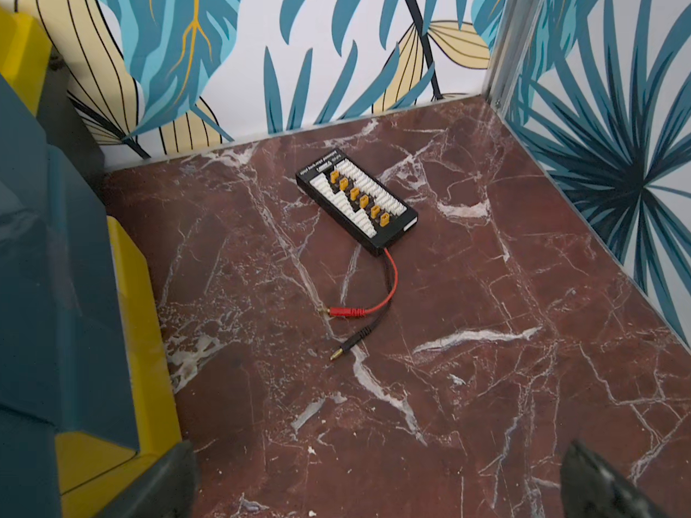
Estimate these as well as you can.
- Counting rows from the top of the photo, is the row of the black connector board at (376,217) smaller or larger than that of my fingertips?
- Smaller.
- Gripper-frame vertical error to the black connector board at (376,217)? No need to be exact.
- 7 centimeters down.
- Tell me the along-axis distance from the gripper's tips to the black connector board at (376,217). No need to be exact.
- 32 centimeters.
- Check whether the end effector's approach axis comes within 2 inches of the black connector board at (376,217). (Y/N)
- N.
